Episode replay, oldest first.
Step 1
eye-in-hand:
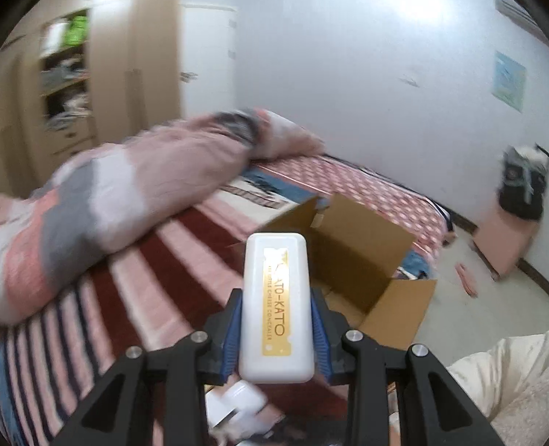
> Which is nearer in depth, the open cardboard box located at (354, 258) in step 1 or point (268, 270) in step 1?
point (268, 270) in step 1
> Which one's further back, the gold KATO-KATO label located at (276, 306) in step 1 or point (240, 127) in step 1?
point (240, 127) in step 1
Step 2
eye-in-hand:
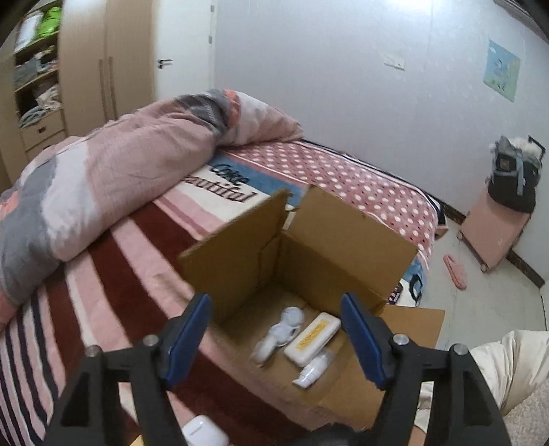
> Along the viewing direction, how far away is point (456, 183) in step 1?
54.9 in
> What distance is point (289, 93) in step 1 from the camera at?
85.0 in
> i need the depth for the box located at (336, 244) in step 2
9.6 in
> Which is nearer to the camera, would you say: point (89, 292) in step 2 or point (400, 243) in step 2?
point (400, 243) in step 2
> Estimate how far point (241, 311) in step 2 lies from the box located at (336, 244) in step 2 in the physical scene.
6.6 in
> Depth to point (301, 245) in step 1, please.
5.1 in
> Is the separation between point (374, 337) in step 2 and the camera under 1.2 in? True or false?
false
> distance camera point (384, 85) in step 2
54.0 in
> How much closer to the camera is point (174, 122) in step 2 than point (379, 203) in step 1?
3.8 in
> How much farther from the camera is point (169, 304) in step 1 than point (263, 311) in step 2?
2.1 in
